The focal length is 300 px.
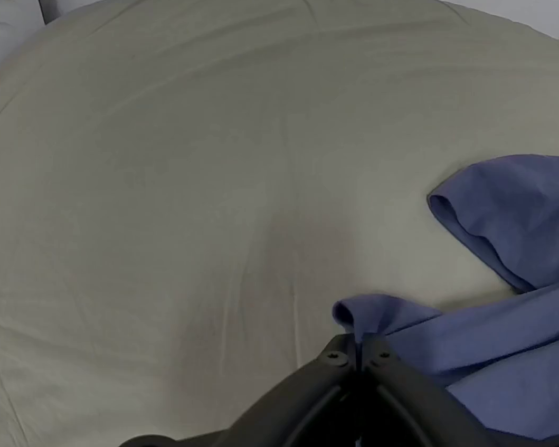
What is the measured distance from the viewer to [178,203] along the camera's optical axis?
0.617 ft

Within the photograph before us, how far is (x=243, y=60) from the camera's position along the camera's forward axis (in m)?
0.29

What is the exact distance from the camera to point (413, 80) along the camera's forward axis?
257mm

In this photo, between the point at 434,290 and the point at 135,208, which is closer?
the point at 434,290

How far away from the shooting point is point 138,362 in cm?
13.7

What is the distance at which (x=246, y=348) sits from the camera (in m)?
0.14

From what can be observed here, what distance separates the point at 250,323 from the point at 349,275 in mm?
56

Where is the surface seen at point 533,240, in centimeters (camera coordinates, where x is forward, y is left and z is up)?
(14.2, -15.8, -1.4)

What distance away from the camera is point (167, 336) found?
144mm

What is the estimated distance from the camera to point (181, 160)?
0.21 meters

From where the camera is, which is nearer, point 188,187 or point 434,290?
point 434,290

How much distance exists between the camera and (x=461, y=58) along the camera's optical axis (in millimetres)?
294

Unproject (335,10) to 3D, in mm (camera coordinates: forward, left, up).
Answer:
(402, -73, 345)

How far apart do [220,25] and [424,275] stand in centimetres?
42.1

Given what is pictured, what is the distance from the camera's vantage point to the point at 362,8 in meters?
0.42

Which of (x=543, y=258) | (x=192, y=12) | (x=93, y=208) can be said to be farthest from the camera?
(x=192, y=12)

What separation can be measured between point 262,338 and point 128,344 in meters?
0.07

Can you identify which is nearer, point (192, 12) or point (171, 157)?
point (171, 157)

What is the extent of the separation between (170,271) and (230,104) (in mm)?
151

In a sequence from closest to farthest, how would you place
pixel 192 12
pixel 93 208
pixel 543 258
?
pixel 543 258, pixel 93 208, pixel 192 12

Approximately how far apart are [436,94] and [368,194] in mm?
153

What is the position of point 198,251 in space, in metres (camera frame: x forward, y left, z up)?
(0.168, 0.046, -0.016)

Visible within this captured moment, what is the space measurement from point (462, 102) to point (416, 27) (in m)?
0.22
